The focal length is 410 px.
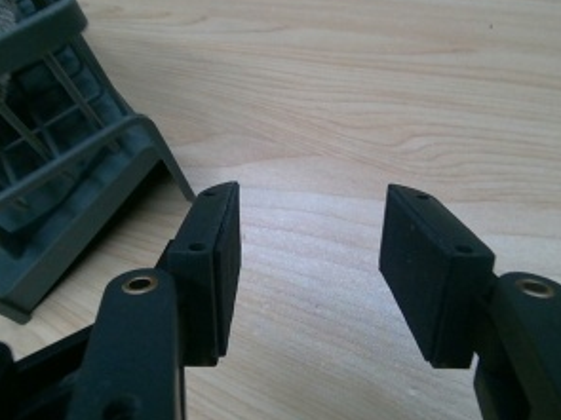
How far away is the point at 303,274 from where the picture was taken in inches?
6.63

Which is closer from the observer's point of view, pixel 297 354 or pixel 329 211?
pixel 297 354

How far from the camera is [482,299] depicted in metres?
0.075

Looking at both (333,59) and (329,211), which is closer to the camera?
(329,211)

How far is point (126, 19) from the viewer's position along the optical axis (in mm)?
307

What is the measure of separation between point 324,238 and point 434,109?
90 millimetres

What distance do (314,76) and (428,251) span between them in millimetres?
174

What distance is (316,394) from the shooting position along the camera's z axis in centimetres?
14.3

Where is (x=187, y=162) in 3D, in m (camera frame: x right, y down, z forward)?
(-0.048, -0.025, 0.213)

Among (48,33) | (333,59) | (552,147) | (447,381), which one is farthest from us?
(333,59)

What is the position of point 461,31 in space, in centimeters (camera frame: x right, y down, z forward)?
(10.4, -10.3, 23.5)

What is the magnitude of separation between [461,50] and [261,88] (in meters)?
0.112

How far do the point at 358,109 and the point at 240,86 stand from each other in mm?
72

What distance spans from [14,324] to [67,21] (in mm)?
133

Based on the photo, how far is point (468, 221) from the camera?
170 mm

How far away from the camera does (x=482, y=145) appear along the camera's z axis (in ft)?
0.620

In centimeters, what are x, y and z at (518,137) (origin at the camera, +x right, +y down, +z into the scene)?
(10.9, -3.3, 18.8)

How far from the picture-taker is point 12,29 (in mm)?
109

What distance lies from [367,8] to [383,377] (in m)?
0.222

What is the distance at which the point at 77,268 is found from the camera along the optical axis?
0.188 meters

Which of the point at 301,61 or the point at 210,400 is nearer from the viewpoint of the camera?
the point at 210,400

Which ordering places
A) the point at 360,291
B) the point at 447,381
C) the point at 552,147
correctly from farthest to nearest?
the point at 552,147
the point at 360,291
the point at 447,381

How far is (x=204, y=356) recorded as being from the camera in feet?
0.265
